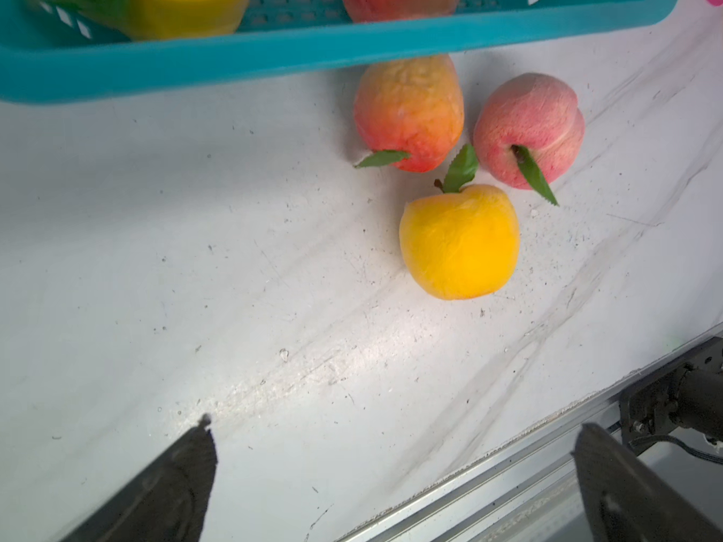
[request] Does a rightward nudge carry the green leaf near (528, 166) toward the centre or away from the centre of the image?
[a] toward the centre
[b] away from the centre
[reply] [b]
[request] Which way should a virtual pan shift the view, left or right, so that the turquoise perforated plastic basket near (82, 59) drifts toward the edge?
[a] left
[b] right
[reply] [b]
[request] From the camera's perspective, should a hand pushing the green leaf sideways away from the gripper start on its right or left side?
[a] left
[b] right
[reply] [a]
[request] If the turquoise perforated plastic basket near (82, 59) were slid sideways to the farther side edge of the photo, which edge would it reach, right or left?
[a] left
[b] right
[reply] [b]
